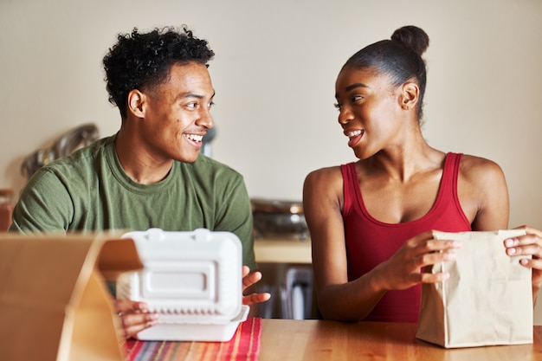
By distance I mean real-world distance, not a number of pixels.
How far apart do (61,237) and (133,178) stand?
41.2 inches

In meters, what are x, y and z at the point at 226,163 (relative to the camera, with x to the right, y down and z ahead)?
(-0.21, -0.08, 3.61)

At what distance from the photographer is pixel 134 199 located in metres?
1.89

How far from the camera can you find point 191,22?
361 cm

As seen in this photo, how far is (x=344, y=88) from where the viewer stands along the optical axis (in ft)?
5.95

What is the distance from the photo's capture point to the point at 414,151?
1.85 m

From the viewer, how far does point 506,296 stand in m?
1.31

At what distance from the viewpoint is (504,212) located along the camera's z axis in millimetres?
1788

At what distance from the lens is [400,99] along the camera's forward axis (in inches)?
72.5

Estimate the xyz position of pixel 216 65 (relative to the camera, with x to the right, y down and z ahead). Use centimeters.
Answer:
(-26, -54, 359)

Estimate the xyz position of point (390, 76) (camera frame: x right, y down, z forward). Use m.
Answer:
(0.29, -0.25, 1.83)

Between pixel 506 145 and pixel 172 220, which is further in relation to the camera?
pixel 506 145

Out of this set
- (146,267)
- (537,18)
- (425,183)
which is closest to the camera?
(146,267)

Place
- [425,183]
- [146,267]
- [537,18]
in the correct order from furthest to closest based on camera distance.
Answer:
[537,18]
[425,183]
[146,267]

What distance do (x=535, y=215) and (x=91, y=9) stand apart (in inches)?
89.4

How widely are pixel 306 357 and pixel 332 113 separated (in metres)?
2.36

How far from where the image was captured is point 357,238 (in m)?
1.80

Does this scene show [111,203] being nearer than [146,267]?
No

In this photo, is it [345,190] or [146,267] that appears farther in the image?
[345,190]

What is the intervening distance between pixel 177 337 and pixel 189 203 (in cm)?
65

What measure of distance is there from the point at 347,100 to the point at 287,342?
2.26 feet

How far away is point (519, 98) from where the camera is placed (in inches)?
134

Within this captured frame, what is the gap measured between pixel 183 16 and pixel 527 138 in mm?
1678
